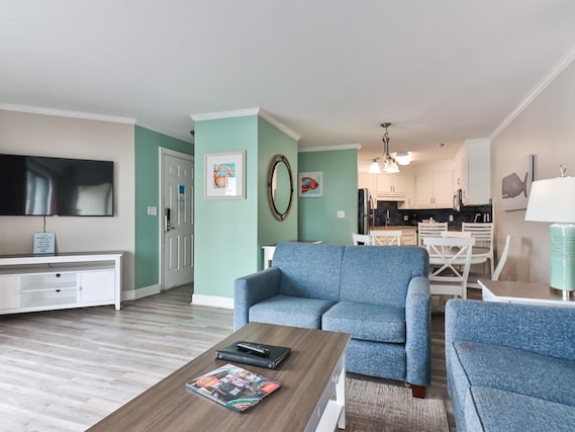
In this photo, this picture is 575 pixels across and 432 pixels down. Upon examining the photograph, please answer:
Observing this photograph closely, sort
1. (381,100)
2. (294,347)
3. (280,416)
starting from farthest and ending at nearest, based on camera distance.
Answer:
(381,100) > (294,347) > (280,416)

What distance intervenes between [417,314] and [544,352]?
0.60 meters

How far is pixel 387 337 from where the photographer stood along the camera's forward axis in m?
2.01

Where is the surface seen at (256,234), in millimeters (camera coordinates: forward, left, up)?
(3853, 385, -222)

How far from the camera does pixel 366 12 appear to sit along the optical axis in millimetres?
1999

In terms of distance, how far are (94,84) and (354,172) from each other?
4069 millimetres

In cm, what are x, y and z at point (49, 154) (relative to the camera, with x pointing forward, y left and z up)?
(385, 295, 76)

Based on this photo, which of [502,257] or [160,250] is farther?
[160,250]

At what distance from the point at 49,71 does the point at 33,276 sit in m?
2.32

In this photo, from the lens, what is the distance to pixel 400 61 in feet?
8.63

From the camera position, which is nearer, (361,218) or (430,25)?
(430,25)

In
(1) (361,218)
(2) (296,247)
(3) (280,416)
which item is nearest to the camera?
(3) (280,416)

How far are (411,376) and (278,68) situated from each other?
2552 mm

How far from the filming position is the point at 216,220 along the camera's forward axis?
4.04 m

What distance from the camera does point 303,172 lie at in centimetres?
601

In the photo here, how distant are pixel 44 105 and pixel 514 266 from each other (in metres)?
5.99

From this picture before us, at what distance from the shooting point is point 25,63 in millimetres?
2671

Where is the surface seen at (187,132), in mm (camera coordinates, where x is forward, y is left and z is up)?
(4879, 1557, 1304)

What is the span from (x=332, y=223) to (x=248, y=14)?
4.16 metres

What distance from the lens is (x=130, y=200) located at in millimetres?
4267

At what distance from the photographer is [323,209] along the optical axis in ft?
19.2

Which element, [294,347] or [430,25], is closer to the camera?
[294,347]

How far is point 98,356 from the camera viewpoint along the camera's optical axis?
249cm
